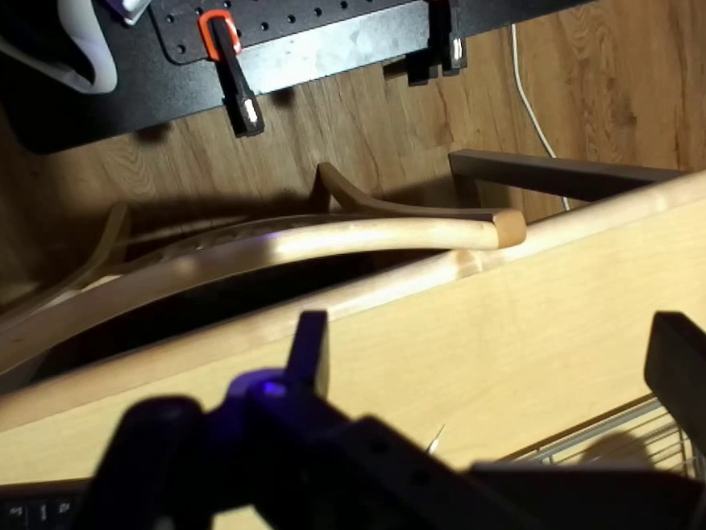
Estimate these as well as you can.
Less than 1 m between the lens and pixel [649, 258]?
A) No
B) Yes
B
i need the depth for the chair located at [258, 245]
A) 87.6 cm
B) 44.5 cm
B
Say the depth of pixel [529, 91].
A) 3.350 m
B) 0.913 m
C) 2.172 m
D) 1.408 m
D
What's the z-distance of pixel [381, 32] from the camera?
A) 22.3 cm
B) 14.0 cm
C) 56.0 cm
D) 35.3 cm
C
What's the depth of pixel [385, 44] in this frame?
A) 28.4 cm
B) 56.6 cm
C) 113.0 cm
B
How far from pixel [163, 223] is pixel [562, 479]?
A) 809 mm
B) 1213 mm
B
